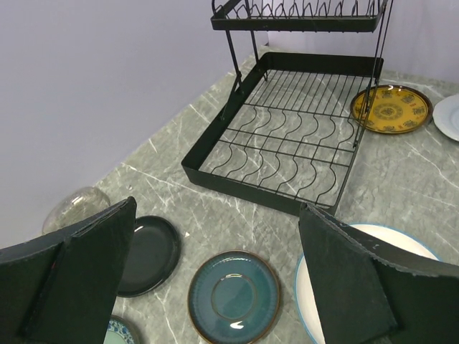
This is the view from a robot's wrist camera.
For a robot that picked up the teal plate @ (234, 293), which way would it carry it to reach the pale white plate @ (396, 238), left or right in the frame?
right
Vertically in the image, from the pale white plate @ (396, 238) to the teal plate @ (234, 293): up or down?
down
